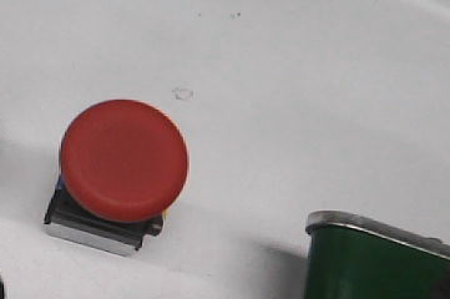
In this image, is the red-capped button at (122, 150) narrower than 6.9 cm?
Yes

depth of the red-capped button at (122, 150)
18.3 cm

